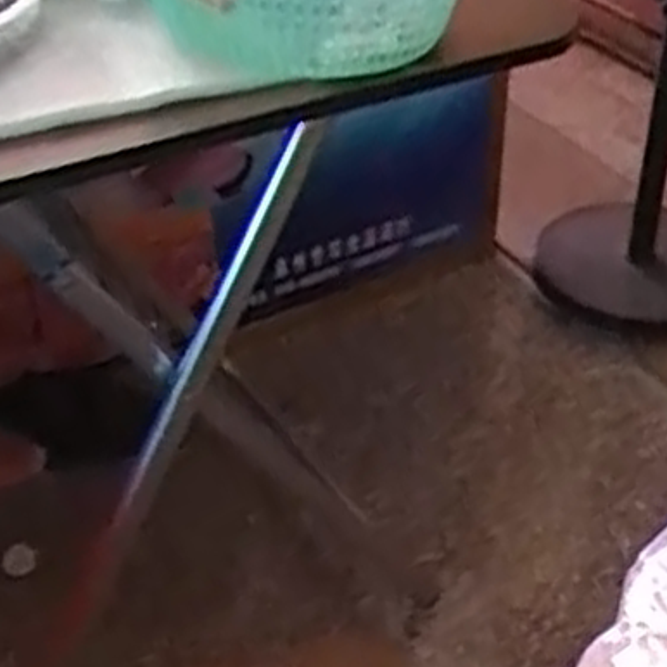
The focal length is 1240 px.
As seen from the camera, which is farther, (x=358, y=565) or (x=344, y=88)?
(x=358, y=565)

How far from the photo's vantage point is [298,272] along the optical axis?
5.337ft

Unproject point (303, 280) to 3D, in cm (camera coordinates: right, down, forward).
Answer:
(-3.9, -6.9, 164.3)

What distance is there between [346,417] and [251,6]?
0.859 m

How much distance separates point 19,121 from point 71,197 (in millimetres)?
640

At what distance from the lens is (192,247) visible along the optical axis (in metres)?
1.520

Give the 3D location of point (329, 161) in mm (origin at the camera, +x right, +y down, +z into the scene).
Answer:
(-5, -214, 1551)

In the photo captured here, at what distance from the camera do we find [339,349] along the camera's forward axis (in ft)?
5.107

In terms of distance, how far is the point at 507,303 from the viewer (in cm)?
169.5

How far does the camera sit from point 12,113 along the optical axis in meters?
0.719

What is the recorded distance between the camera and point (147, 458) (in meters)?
0.959

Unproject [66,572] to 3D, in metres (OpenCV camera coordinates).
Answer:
(-0.284, 0.256, 1.337)

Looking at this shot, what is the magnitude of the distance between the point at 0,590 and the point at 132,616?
0.459 ft

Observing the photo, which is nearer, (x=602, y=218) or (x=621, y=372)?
(x=621, y=372)

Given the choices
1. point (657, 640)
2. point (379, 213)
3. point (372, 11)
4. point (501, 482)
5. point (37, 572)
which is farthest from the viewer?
point (379, 213)

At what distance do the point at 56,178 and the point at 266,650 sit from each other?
751 mm

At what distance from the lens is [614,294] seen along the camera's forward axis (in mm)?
1830

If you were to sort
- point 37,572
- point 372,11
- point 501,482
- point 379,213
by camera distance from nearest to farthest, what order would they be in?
point 372,11 < point 37,572 < point 501,482 < point 379,213

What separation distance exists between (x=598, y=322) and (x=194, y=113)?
1088mm

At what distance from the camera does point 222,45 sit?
729mm

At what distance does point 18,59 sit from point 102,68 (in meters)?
0.053

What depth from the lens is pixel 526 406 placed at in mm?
1536
